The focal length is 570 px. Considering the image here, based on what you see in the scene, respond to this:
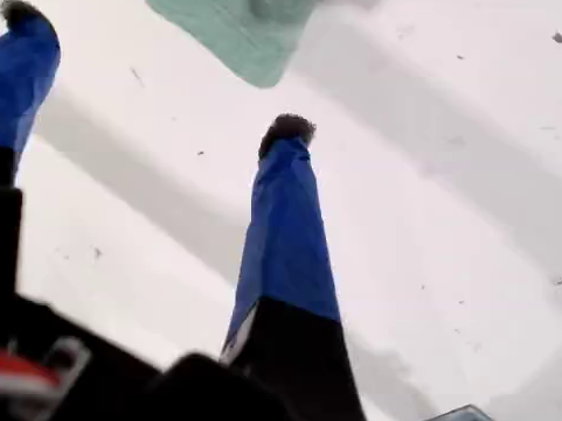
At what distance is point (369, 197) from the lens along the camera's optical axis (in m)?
0.255

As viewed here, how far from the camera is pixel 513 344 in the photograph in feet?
0.932

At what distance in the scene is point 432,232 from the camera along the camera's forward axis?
0.256 m

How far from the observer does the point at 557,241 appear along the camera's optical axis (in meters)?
0.235

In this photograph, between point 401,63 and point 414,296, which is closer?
point 401,63

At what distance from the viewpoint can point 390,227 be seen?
26.4 cm

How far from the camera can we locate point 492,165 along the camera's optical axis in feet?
0.726

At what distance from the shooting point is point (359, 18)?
20.0 cm

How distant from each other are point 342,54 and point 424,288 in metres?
0.128

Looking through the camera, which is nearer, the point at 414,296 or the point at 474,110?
the point at 474,110

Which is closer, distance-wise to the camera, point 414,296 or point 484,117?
point 484,117

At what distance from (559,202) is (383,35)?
3.64 inches

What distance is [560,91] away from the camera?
0.630 ft

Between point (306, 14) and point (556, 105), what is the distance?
0.297ft

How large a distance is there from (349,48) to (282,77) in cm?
3.2

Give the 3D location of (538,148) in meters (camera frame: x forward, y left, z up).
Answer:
(0.209, -0.092, 0.022)

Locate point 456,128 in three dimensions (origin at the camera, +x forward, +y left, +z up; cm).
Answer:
(21.6, -6.5, 3.1)

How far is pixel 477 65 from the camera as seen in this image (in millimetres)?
197

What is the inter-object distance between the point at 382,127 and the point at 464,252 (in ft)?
0.236

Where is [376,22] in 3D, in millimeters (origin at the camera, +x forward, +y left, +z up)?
(199, -33, 66)

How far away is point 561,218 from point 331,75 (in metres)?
0.105
